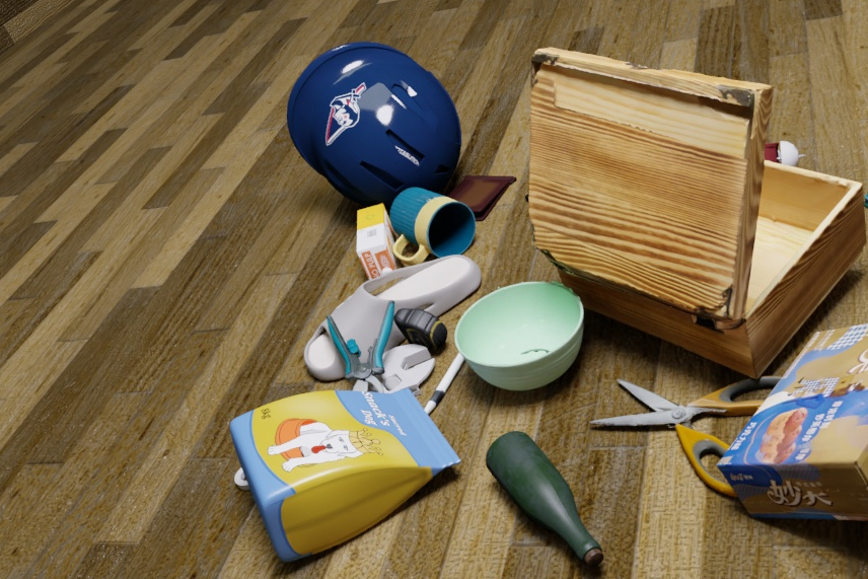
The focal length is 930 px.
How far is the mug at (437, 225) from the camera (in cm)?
133.4
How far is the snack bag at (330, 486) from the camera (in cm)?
99.9
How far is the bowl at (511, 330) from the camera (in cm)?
107.6
